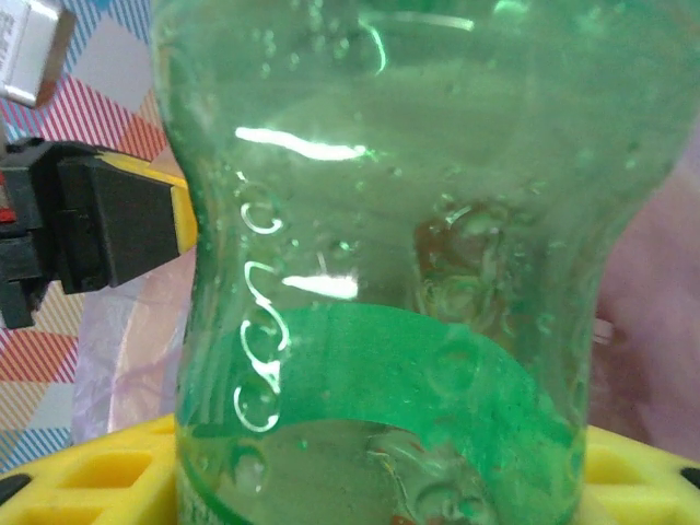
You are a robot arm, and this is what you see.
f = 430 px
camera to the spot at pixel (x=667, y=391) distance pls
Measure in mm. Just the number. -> 336
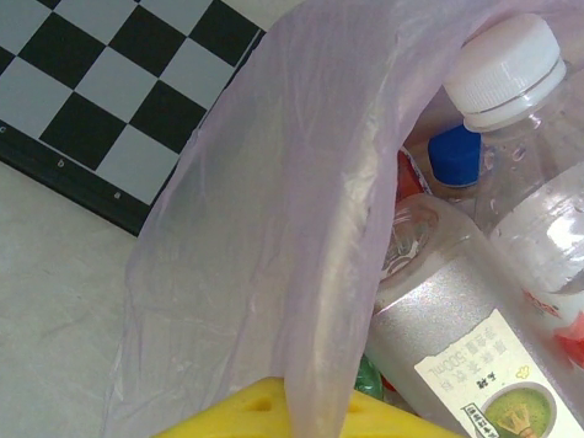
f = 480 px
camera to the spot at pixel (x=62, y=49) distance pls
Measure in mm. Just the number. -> 321
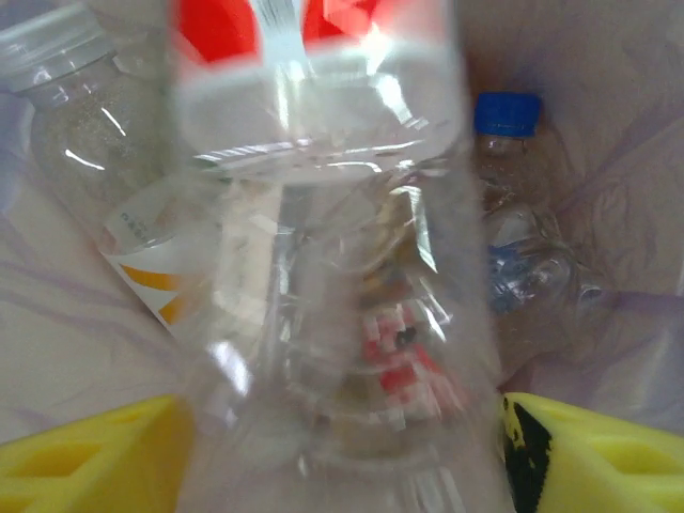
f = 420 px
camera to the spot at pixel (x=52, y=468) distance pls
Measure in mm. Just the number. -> 71
